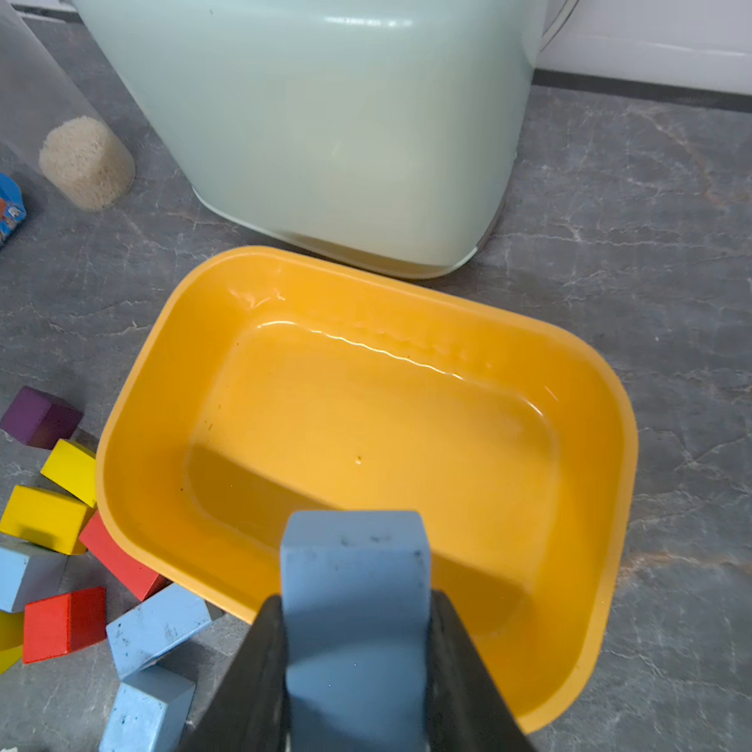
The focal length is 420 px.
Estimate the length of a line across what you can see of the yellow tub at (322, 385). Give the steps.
Real span ~ 24.5 cm
Edge pixels: (133, 367), (619, 560)
Span in the image = sqrt((619 - 133)**2 + (560 - 367)**2) = 523 px
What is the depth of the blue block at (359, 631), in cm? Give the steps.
Real span ~ 2.7 cm
Edge pixels: (286, 631), (427, 631)
Span in the image = 427 - 286 = 141 px
Depth = focal length * real span / span in the image = 420 * 2.7 / 141 = 8.0 cm
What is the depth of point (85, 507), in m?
0.269
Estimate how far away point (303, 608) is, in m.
0.079
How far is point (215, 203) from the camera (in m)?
0.300
